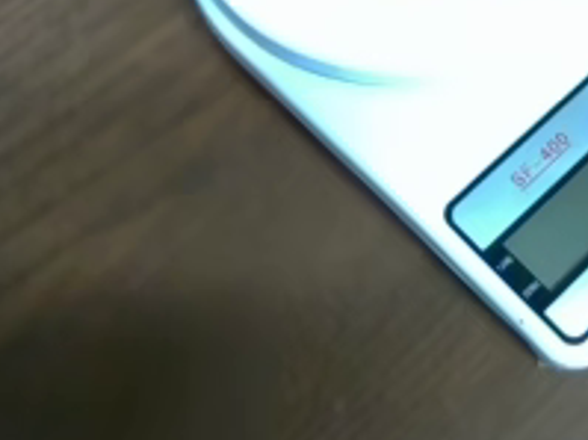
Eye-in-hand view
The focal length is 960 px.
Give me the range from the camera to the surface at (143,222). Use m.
Approximately 0.311 m
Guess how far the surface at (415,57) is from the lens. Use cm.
Approximately 28.6 cm
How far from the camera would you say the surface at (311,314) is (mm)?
Approximately 291 mm
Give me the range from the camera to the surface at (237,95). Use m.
Approximately 0.323 m
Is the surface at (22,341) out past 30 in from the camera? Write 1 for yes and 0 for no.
0
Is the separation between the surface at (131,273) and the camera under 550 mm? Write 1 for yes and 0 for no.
1
